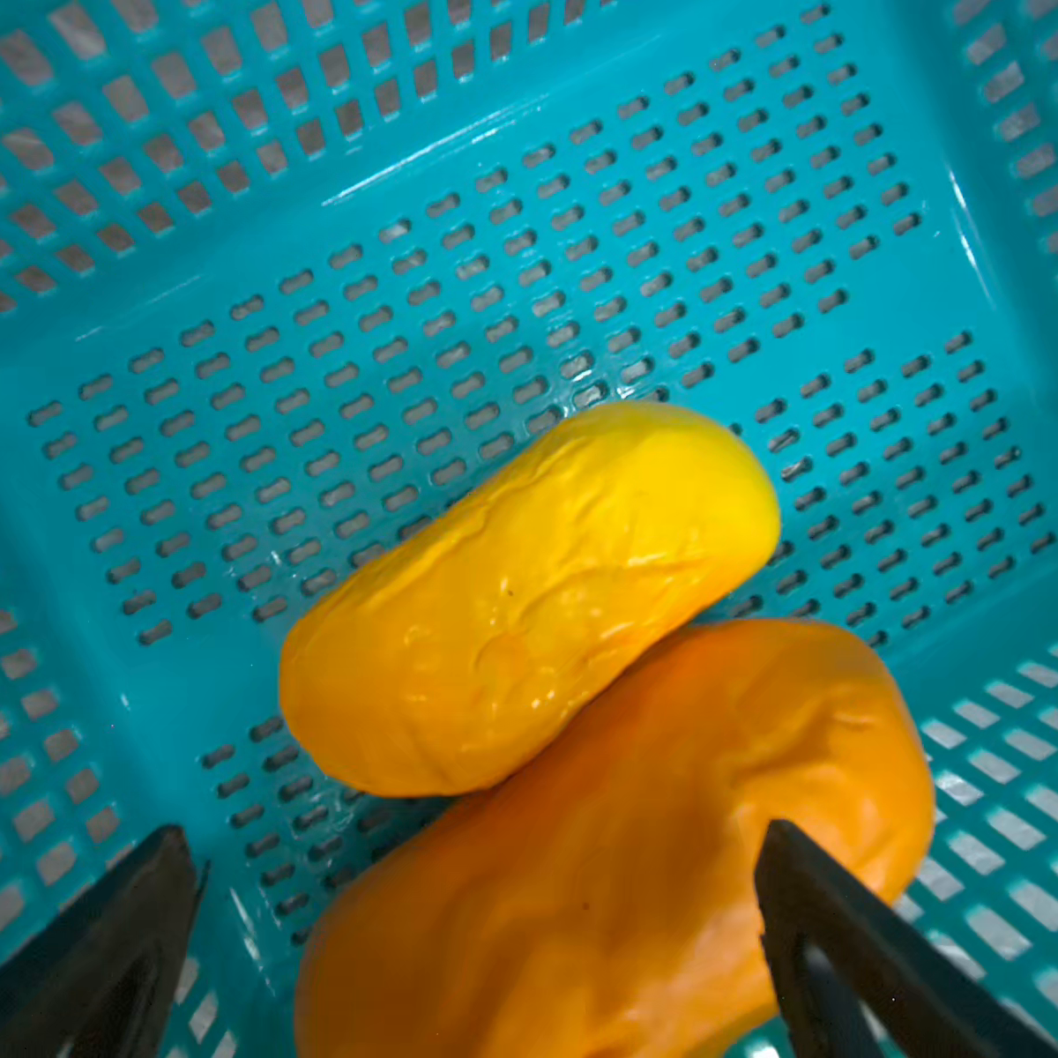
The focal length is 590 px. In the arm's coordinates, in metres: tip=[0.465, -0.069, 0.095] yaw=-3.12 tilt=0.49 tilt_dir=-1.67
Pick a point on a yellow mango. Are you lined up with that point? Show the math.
Yellow mango: at (441, 666)
Where the gripper would land: (472, 782)
Error right in the picture ~ -0.006 m
Error up in the picture ~ 0.023 m
Picture right, in the arm's axes = (cos(yaw), sin(yaw)) = (cos(-3.12), sin(-3.12)) = (-1.000, -0.022)
Picture up, in the arm's axes = (-sin(yaw), cos(yaw)) = (0.022, -1.000)
Move = error right * picture right + error up * picture up = -0.006 * (-1.000, -0.022) + 0.023 * (0.022, -1.000) = (0.007, -0.023) m
New position = tip + move = (0.465, -0.069) + (0.007, -0.023) = (0.472, -0.092) m
Distance to move = sqrt(0.007**2 + (-0.023)**2) = 0.024 m
Lined up (within 0.02 m)? 0.024 >= 0.02, so no
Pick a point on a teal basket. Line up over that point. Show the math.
Teal basket: at (123, 295)
Where the gripper would land: (472, 782)
Error right in the picture ~ -0.089 m
Error up in the picture ~ 0.107 m
Picture right, in the arm's axes = (cos(yaw), sin(yaw)) = (cos(-3.12), sin(-3.12)) = (-1.000, -0.022)
Picture up, in the arm's axes = (-sin(yaw), cos(yaw)) = (0.022, -1.000)
Move = error right * picture right + error up * picture up = -0.089 * (-1.000, -0.022) + 0.107 * (0.022, -1.000) = (0.091, -0.105) m
New position = tip + move = (0.465, -0.069) + (0.091, -0.105) = (0.556, -0.174) m
Distance to move = sqrt(0.091**2 + (-0.105)**2) = 0.139 m
Lined up before the move (within 0.02 m)? 0.139 >= 0.02, so no
